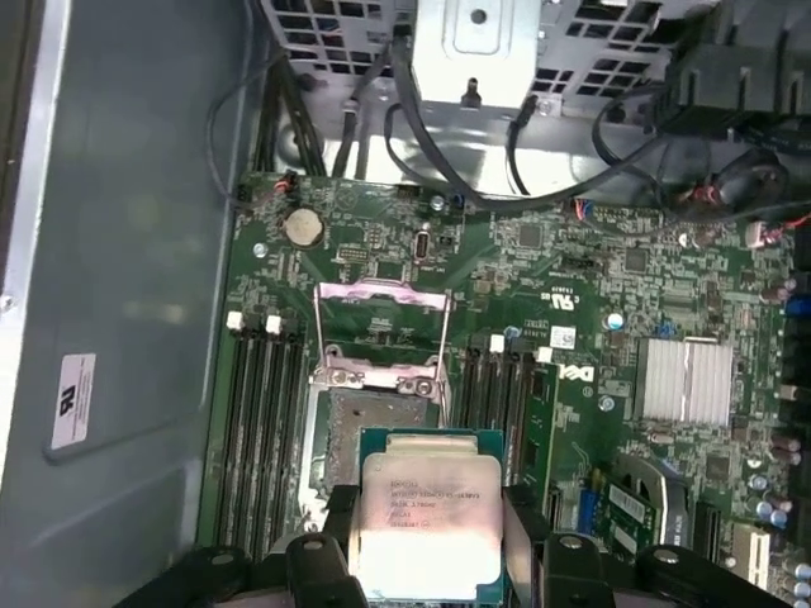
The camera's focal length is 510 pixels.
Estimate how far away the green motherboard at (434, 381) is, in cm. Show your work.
Real size ≈ 30.0 cm
Edges: (217, 359), (775, 416)
Apparent size = √((775 − 217)² + (416 − 359)²) = 561 px
Distance from the camera = focal length × real size ÷ apparent size = 510 × 30.0 ÷ 561 = 27.3 cm
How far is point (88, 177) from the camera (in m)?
0.15
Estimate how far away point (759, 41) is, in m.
0.20
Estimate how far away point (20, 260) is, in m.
0.13
